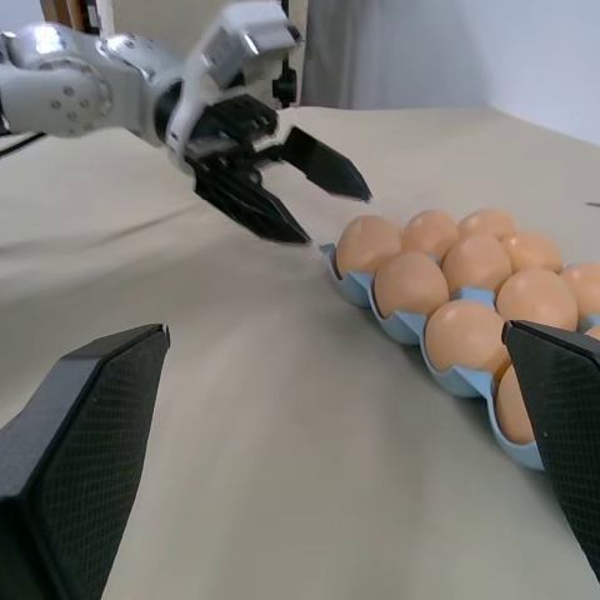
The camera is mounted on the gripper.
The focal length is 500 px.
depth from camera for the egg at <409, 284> Roughly 11.2 inches
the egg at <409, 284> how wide Roughly 1.6 inches
